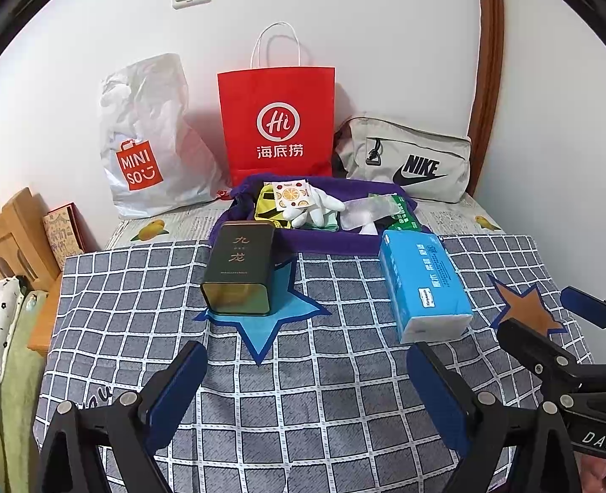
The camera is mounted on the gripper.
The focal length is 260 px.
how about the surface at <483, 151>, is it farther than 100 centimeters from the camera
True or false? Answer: false
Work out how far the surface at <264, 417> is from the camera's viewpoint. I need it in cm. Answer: 21.2 centimeters
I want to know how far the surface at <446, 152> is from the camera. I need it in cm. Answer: 52.0 centimeters
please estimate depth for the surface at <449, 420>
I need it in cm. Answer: 6.1 centimeters
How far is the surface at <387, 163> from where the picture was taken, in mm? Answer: 522 millimeters
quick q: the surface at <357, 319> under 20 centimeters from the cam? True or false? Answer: false
